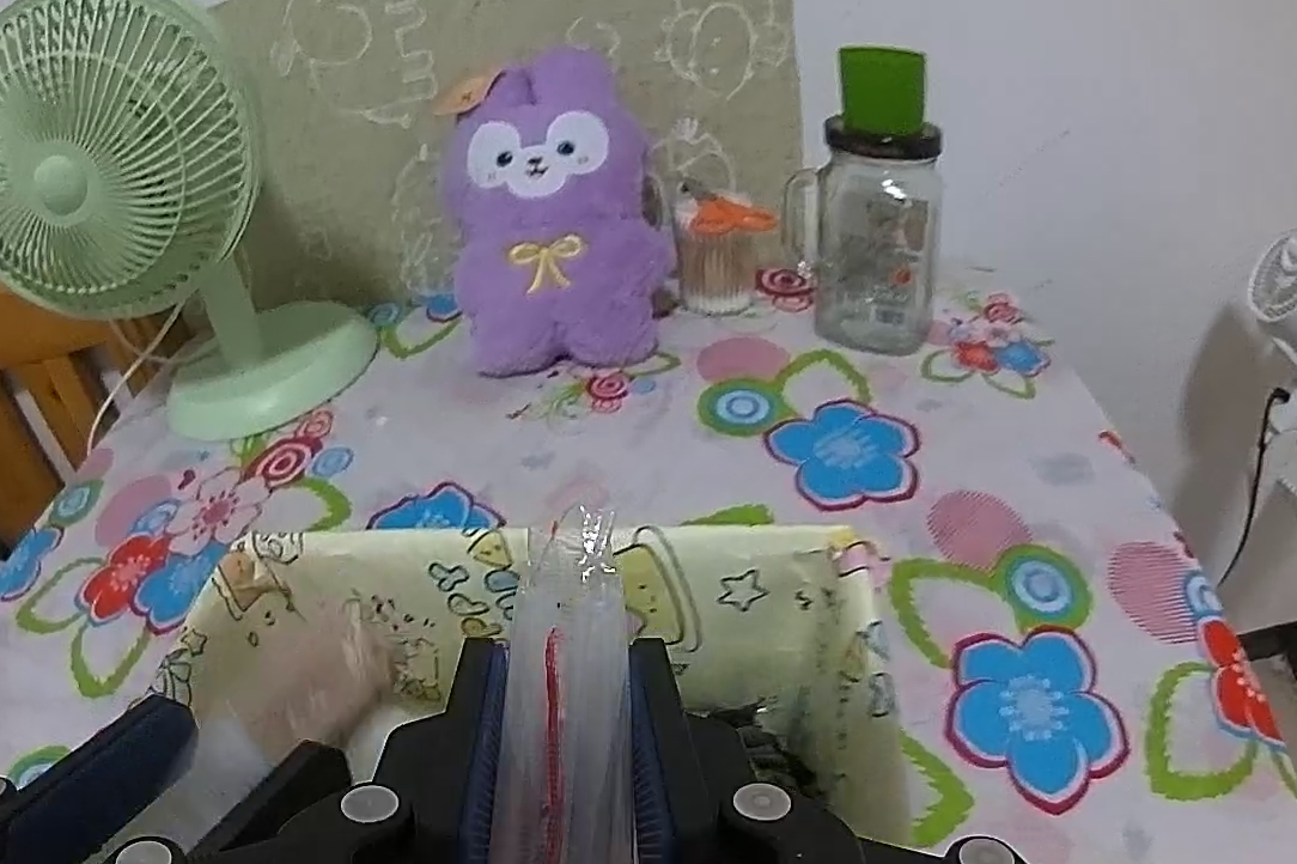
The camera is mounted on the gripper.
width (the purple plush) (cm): 11.9
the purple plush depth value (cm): 42.4
